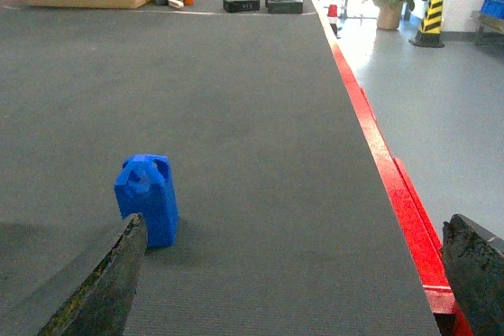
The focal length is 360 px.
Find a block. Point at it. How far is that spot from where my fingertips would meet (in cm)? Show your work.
Where the fingertips would meet: pixel (290, 226), depth ≈ 10.1 cm
Block: pixel (149, 199), depth ≈ 33.1 cm
Ahead = object depth - fingertip depth = 33.1 - 10.1 = 23.0 cm
Right of the fingertips ≈ -10.9 cm
Down from the fingertips ≈ 2.7 cm
Total distance = √(ahead² + right² + down²) = √(23.0² + (-10.9)² + 2.7²) = 25.6 cm
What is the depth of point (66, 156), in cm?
51.0
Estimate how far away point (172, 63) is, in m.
0.881
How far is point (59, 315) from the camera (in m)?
0.064
